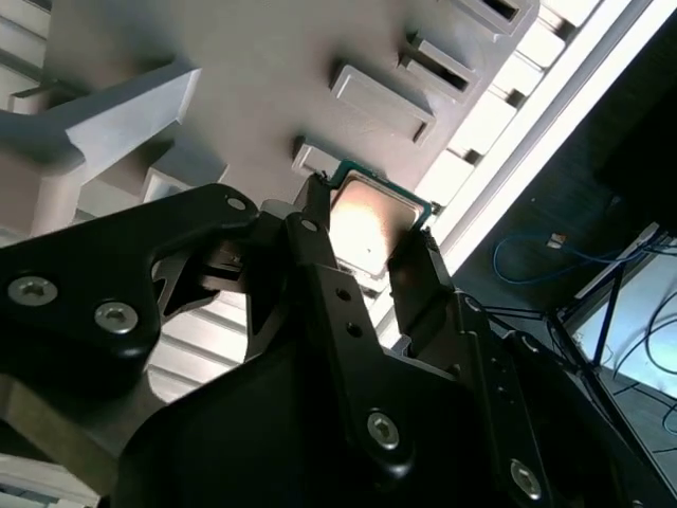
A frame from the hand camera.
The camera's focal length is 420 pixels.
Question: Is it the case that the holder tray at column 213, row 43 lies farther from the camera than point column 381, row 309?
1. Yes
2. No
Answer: 2. No

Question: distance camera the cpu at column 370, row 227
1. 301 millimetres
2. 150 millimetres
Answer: 2. 150 millimetres

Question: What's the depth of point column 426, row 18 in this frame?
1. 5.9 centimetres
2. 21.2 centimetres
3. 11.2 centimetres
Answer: 2. 21.2 centimetres

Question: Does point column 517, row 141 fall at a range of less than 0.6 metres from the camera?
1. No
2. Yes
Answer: 2. Yes

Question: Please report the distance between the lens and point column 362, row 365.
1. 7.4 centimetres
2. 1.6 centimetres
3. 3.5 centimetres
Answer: 1. 7.4 centimetres

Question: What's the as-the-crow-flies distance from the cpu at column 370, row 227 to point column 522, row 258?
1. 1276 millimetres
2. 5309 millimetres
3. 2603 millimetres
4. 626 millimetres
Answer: 1. 1276 millimetres

